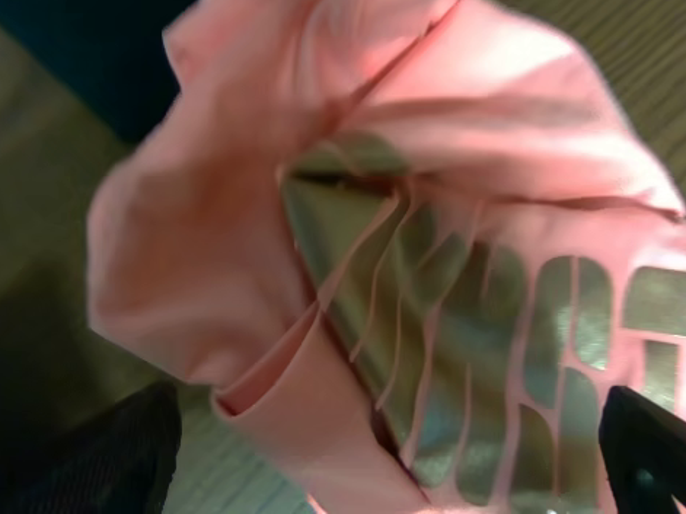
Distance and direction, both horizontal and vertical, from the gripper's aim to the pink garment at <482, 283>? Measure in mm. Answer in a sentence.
You'd go 21 millimetres to the right and 19 millimetres up.
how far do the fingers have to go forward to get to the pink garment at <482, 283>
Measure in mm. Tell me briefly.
25 millimetres or so.
